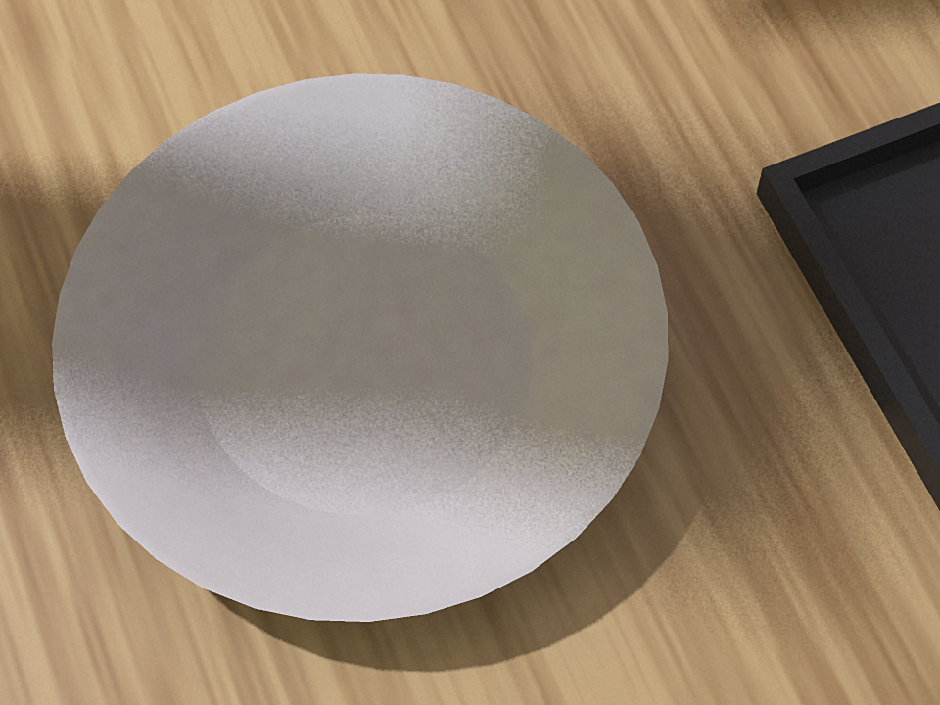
Prompt: Give me the direct distance from the plate at pixel 359,348 to the surface at 525,281.
1. 50 mm
2. 85 mm
3. 144 mm
4. 30 mm
Response: 1

Prompt: Camera distance of the plate at pixel 359,348?
1. 2084 mm
2. 511 mm
3. 1032 mm
4. 4208 mm
Response: 2

Prompt: I'm wondering how far the surface at 419,549 is from the surface at 473,507. Measure in mm. A rough figure will do.
Response: 19 mm

